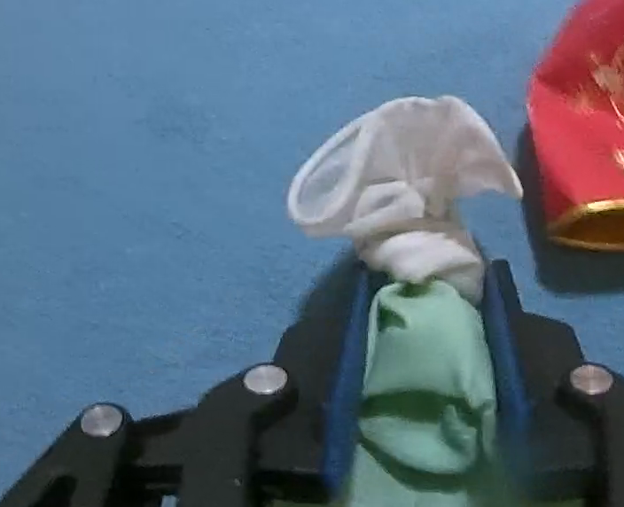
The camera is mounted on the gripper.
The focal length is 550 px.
farther from camera (point (303, 19) vs point (456, 260)):
point (303, 19)
farther from camera (point (354, 192) vs point (246, 450)):
point (354, 192)
farther from camera (point (54, 52) vs point (247, 144)):
point (54, 52)
depth to point (220, 27) (millimeters):
195
